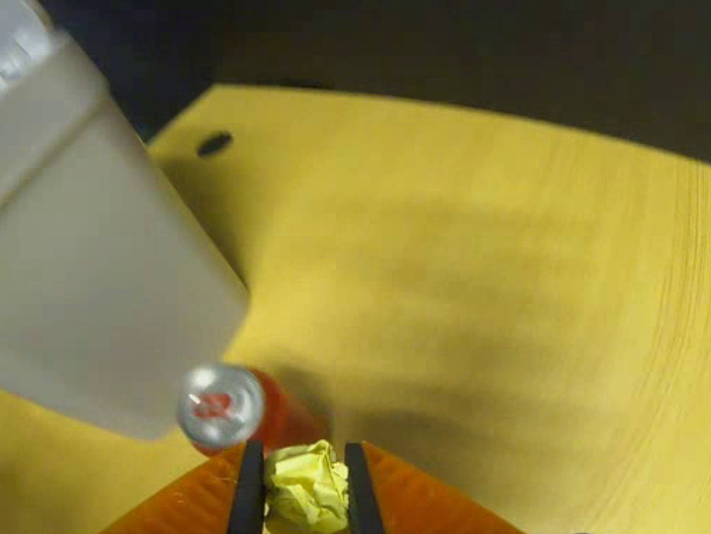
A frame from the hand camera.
Query: In three-dimensional space, how far apart are the pop can at <230, 406> and the worktop at <587, 277>?
Result: 27.9 cm
Query: What's the distance from my viewpoint to the pop can at <230, 406>?
Result: 20.9 cm
Query: What depth does the camera see the spot at pixel <557, 479> at?
Result: 24.4 cm
Query: How far does the camera sit from the spot at pixel <155, 366>?
Result: 28.4 cm
